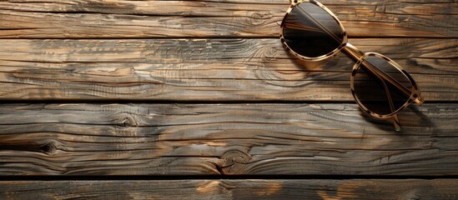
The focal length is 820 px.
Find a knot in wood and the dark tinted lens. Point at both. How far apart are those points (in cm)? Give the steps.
Knot in wood: at (235, 159), depth ≈ 69.3 cm
Dark tinted lens: at (381, 87), depth ≈ 69.0 cm
Gap in the image plane ≈ 13.7 cm
Depth gap = 69.3 − 69.0 = 0.3 cm
Straight-line distance = √(gap in the image plane² + depth gap²) = √(13.7² + 0.3²) = 13.7 cm
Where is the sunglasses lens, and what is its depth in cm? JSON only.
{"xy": [311, 31], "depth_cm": 69.7}
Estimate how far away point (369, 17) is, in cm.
71.5
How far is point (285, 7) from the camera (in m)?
0.718
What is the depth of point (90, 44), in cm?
70.9
